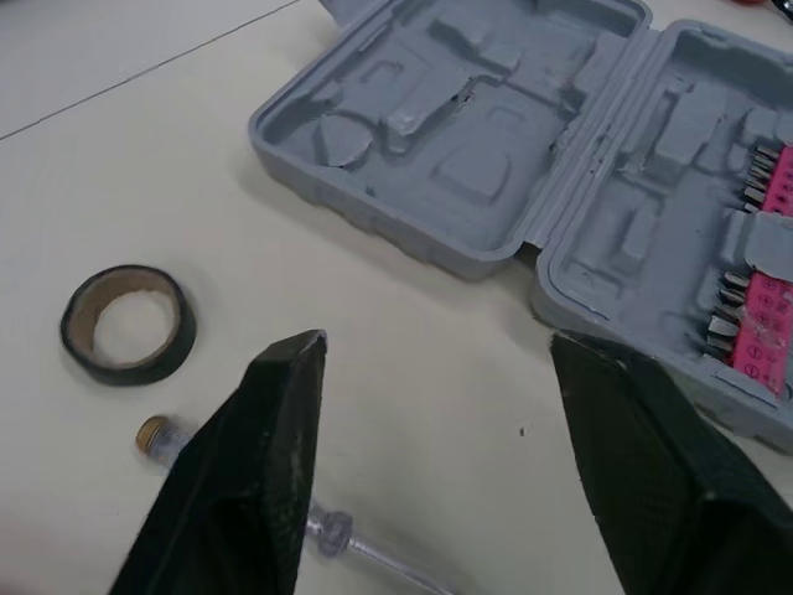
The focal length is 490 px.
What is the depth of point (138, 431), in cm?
15.9
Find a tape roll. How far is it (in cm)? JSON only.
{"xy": [117, 282], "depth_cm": 17.9}
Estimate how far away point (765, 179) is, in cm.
21.7
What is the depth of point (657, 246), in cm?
20.0
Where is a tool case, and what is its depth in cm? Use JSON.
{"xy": [472, 130], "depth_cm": 23.1}
